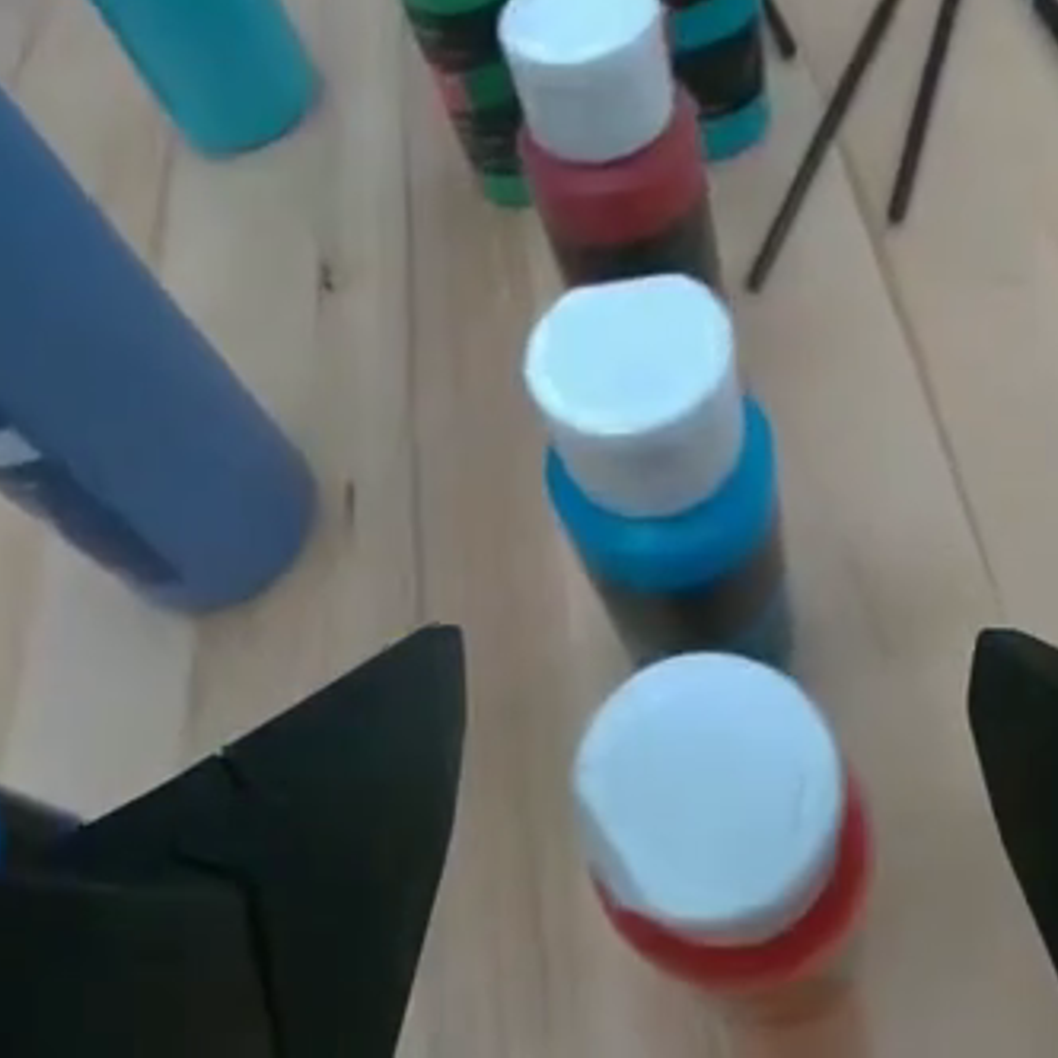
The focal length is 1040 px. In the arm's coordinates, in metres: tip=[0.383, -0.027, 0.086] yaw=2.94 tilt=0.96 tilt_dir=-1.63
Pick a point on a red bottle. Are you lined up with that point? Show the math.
Red bottle: at (718, 836)
Going straight down, the gripper lands at: (746, 675)
Offset right in the image ≈ -0.003 m
Offset up in the image ≈ -0.018 m
Image right, in the arm's axes = (cos(yaw), sin(yaw)) = (cos(2.94), sin(2.94)) = (-0.980, 0.200)
Image up, in the arm's axes = (-sin(yaw), cos(yaw)) = (-0.200, -0.980)
Move = offset right × image right + offset up × image up = -0.003 × (-0.980, 0.200) + (-0.018) × (-0.200, -0.980) = (0.007, 0.017) m
Goal = tip + move = (0.383, -0.027) + (0.007, 0.017) = (0.390, -0.010) m
Length of the move = √(0.007² + 0.017²) = 0.018 m
Lined up (within 0.02 m)? 0.018 < 0.02, so yes
